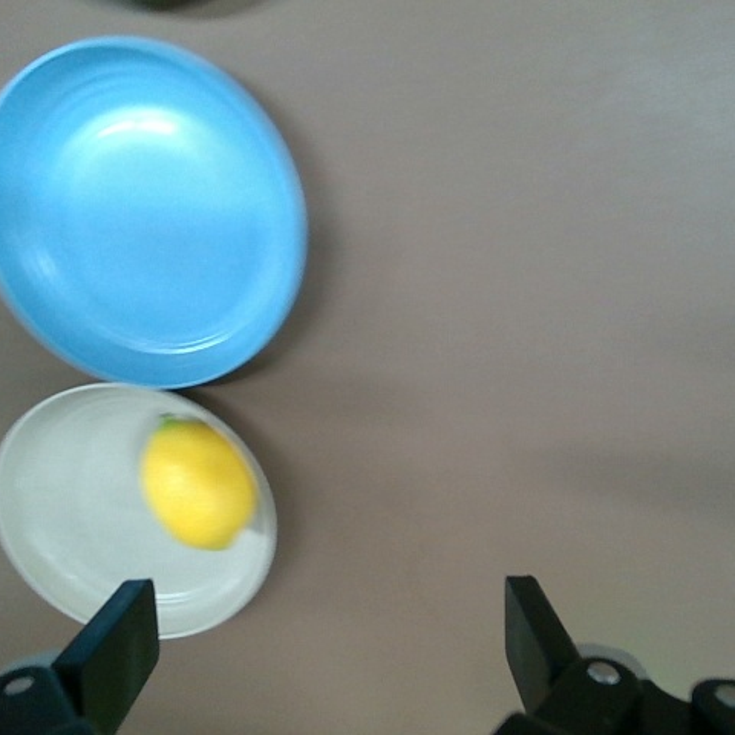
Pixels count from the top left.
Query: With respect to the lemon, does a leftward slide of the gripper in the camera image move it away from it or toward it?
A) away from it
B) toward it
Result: B) toward it
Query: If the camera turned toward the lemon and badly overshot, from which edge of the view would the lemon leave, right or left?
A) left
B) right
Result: B) right
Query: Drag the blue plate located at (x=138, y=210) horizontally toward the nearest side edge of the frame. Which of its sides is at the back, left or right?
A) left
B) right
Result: B) right
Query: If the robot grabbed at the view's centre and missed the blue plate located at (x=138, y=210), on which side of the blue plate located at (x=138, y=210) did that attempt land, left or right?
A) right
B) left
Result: A) right
